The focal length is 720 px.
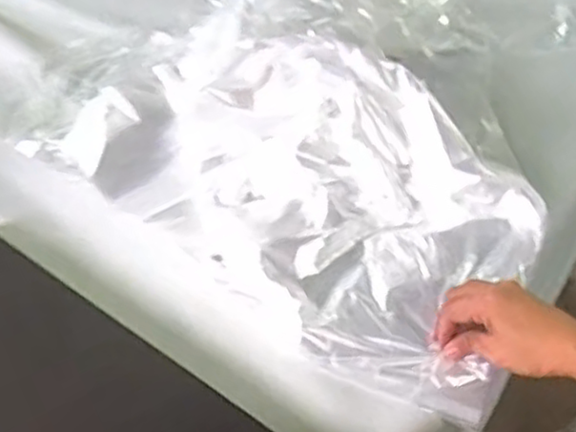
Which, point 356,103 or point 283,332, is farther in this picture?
point 356,103

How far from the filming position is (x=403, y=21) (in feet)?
2.767

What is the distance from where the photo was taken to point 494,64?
2.645 ft

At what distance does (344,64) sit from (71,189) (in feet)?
0.977

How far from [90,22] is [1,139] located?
0.759 feet

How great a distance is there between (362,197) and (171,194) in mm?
185

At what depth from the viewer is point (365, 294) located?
0.611m

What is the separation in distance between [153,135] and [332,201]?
215 mm

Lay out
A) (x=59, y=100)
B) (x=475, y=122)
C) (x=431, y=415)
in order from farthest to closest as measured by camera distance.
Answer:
(x=59, y=100) → (x=475, y=122) → (x=431, y=415)

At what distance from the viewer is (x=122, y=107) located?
0.762 meters

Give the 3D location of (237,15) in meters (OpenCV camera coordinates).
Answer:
(-0.050, -0.205, 0.738)

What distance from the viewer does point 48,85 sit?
0.845 meters

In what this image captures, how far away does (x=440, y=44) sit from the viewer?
2.662 feet

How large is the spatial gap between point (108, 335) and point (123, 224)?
129 mm

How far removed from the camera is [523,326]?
0.511 m

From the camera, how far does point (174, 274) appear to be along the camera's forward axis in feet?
2.143

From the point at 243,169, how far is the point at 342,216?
0.110m

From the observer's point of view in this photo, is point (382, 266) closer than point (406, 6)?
Yes

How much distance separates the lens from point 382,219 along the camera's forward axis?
661mm

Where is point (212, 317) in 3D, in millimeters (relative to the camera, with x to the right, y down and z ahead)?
(-64, 87, 623)

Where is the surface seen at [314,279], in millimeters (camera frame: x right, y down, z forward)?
(24, 56, 631)

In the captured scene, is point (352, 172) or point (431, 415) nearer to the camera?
point (431, 415)

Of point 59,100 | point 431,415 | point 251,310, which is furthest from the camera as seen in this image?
point 59,100
